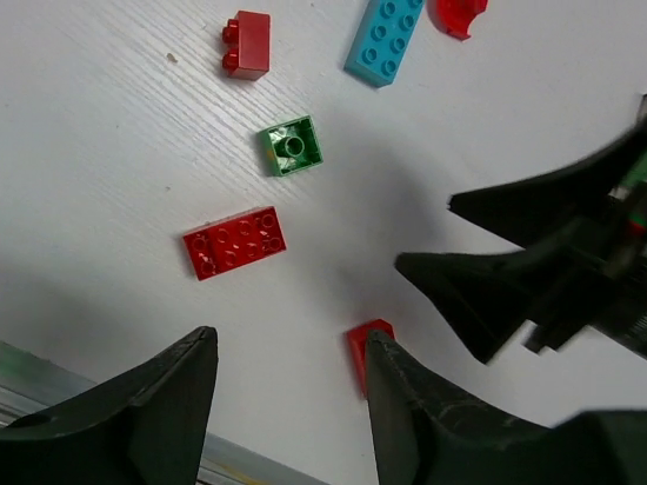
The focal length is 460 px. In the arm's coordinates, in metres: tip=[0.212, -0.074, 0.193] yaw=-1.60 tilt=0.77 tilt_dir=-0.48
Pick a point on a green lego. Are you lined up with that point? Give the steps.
Green lego: pixel (292, 147)
Spot straight below the gripper: (199, 264)
Error right in the picture ≈ 0.066 m
Error up in the picture ≈ 0.075 m
Picture right, in the arm's axes = (cos(yaw), sin(yaw)) = (cos(-1.60), sin(-1.60)) = (-0.029, -1.000)
Picture up, in the arm's axes = (-sin(yaw), cos(yaw)) = (1.000, -0.029)
Move = error right × picture right + error up × picture up = 0.066 × (-0.029, -1.000) + 0.075 × (1.000, -0.029) = (0.073, -0.068) m
New position = tip + move = (0.212, -0.074) + (0.073, -0.068) = (0.285, -0.142) m
Length of the move = √(0.073² + (-0.068)²) = 0.100 m
Lined up (within 0.02 m)? 0.100 ≥ 0.02, so no
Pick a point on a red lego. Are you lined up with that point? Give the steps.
Red lego: pixel (247, 32)
Spot straight below the gripper: (199, 264)
Error right in the picture ≈ 0.031 m
Error up in the picture ≈ 0.138 m
Picture right, in the arm's axes = (cos(yaw), sin(yaw)) = (cos(-1.60), sin(-1.60)) = (-0.029, -1.000)
Picture up, in the arm's axes = (-sin(yaw), cos(yaw)) = (1.000, -0.029)
Move = error right × picture right + error up × picture up = 0.031 × (-0.029, -1.000) + 0.138 × (1.000, -0.029) = (0.137, -0.035) m
New position = tip + move = (0.212, -0.074) + (0.137, -0.035) = (0.349, -0.109) m
Length of the move = √(0.137² + (-0.035)²) = 0.141 m
Lined up (within 0.02 m)? 0.141 ≥ 0.02, so no
